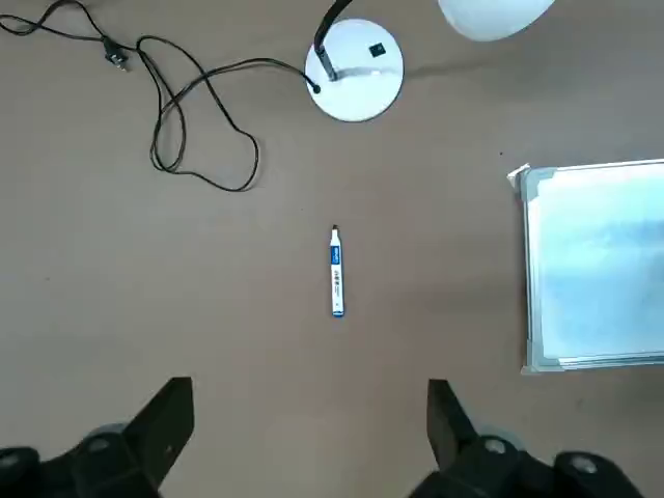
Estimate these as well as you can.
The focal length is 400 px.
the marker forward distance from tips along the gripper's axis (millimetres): 445
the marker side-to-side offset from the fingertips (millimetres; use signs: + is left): -3
